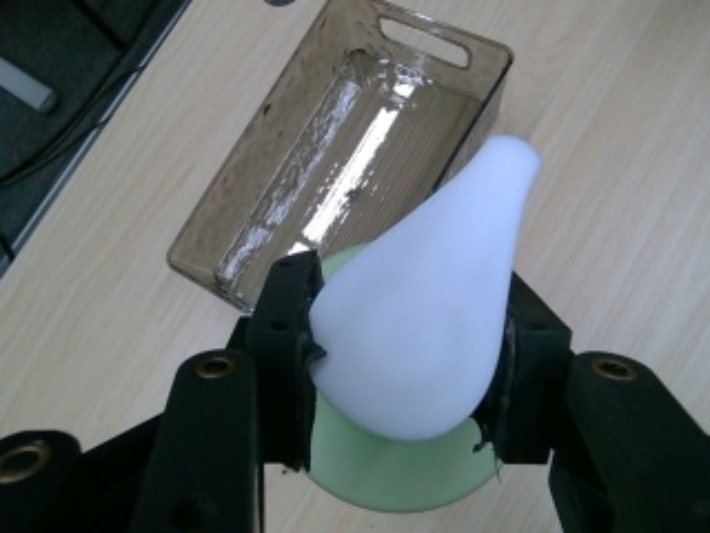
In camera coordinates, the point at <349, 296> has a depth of 8.8 cm.
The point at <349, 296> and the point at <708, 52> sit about 46.4 cm from each other.
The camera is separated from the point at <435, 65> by 41.0 cm.
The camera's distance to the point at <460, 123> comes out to 42.2 cm.
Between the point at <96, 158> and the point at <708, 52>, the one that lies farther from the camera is the point at <96, 158>.
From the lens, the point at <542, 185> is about 39.9 cm away.
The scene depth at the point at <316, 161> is 43.7 cm.
